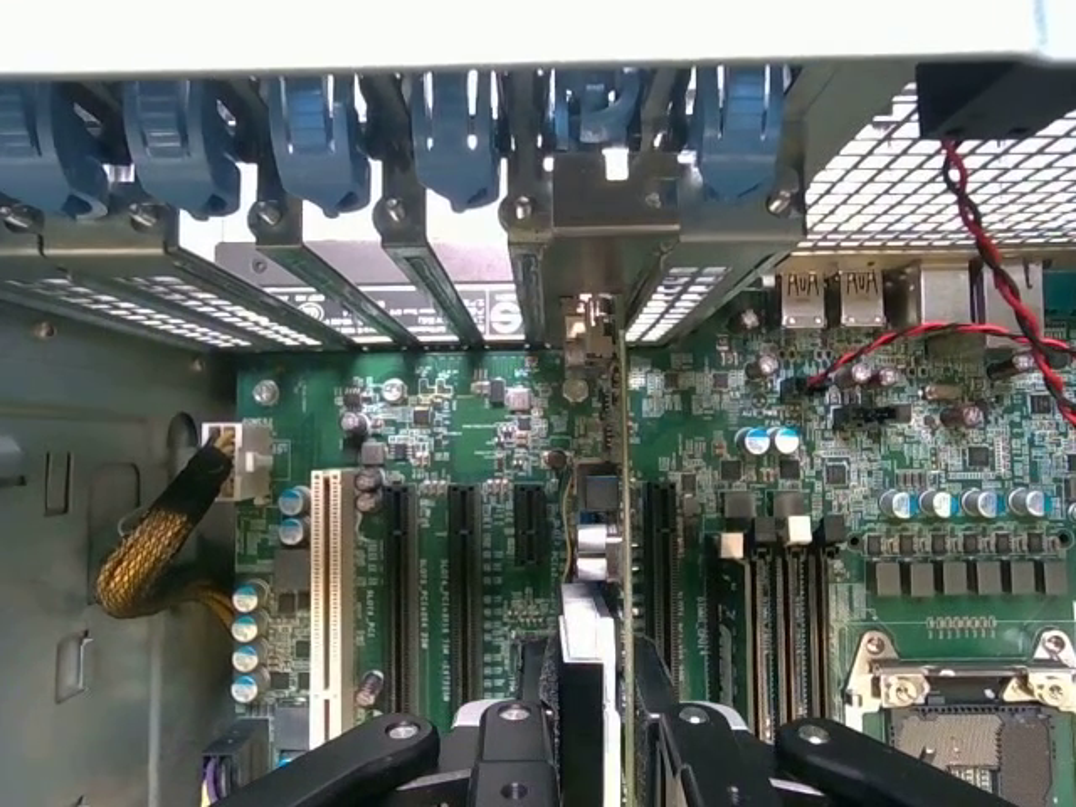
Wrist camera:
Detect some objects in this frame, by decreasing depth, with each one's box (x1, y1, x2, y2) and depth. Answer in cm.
- black expansion slot: [383, 486, 424, 715]; 20.9 cm
- black expansion slot: [447, 484, 484, 709]; 20.9 cm
- black expansion slot: [642, 483, 679, 686]; 20.8 cm
- green motherboard: [237, 323, 1076, 807]; 20.8 cm
- black expansion slot: [513, 483, 551, 567]; 20.6 cm
- white expansion slot: [309, 469, 356, 748]; 20.1 cm
- blue plastic clip: [553, 69, 642, 151]; 9.5 cm
- blue plastic clip: [410, 72, 501, 212]; 9.3 cm
- blue plastic clip: [0, 82, 108, 219]; 9.3 cm
- blue plastic clip: [269, 76, 370, 217]; 9.3 cm
- blue plastic clip: [123, 81, 240, 219]; 9.2 cm
- blue plastic clip: [691, 66, 785, 200]; 9.0 cm

